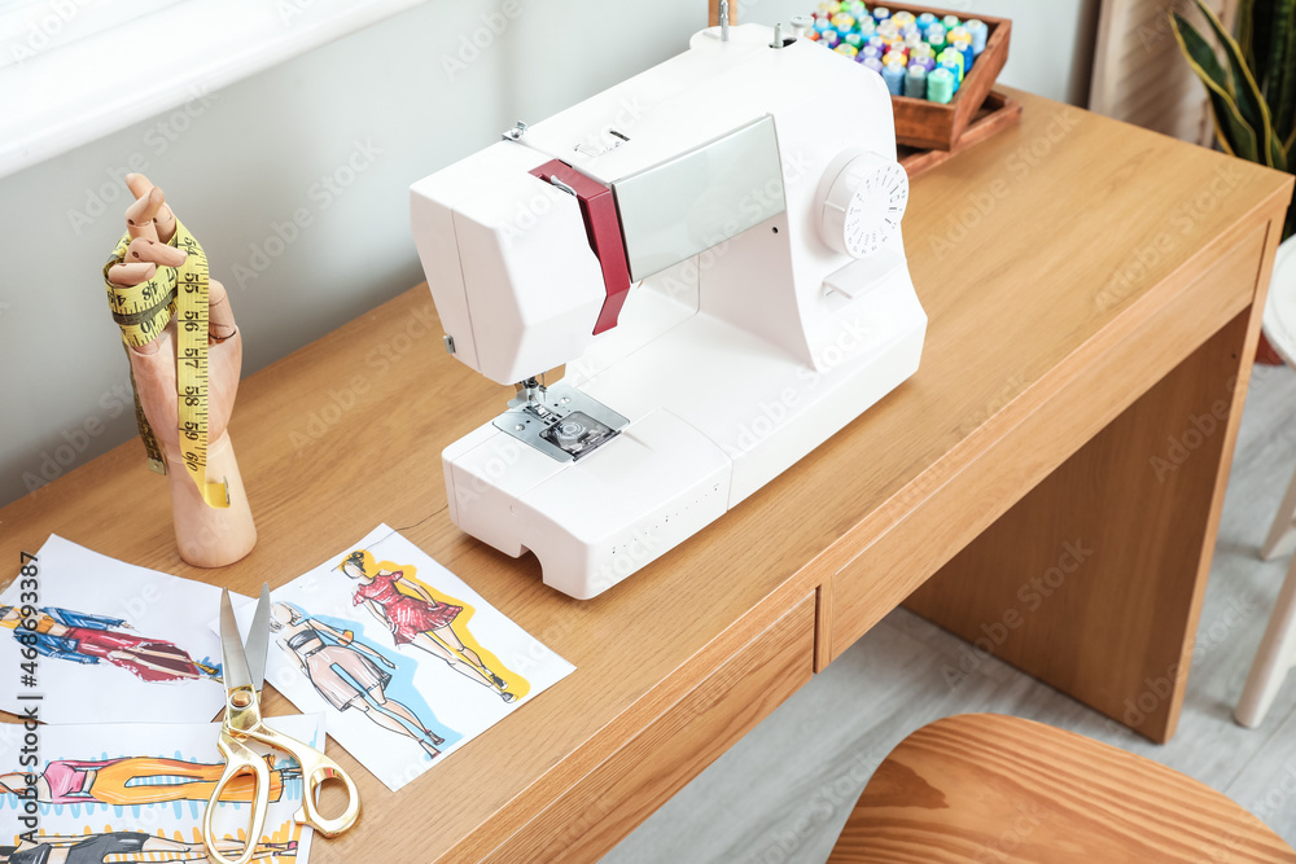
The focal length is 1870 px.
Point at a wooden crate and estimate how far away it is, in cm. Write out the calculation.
Pixel: (972, 136)
Endpoints: (905, 170), (1020, 102)
Size in the image = sqrt((1020 - 905)**2 + (170 - 102)**2) = 134 px
Physical size ~ 11.7 cm
Distance from the camera = focal length * physical size / size in the image = 1870 * 11.7 / 134 = 163.3 cm
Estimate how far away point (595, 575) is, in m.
1.163
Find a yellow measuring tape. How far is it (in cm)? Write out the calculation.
Pixel: (189, 349)
Endpoints: (176, 219), (208, 504)
Size in the image = sqrt((208 - 176)**2 + (504 - 219)**2) = 287 px
Physical size ~ 17.5 cm
Distance from the camera = focal length * physical size / size in the image = 1870 * 17.5 / 287 = 114.0 cm
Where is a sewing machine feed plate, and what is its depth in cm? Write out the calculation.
Pixel: (563, 424)
Endpoints: (495, 421), (625, 426)
Size in the image = sqrt((625 - 495)**2 + (426 - 421)**2) = 130 px
Physical size ~ 8.5 cm
Distance from the camera = focal length * physical size / size in the image = 1870 * 8.5 / 130 = 122.3 cm
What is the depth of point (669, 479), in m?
1.187
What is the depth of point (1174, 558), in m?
1.789
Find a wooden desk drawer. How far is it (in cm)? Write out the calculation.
Pixel: (1033, 443)
Endpoints: (819, 626), (1262, 245)
Size in the image = sqrt((1262 - 819)**2 + (626 - 245)**2) = 584 px
Physical size ~ 43.1 cm
Distance from the camera = focal length * physical size / size in the image = 1870 * 43.1 / 584 = 138.0 cm
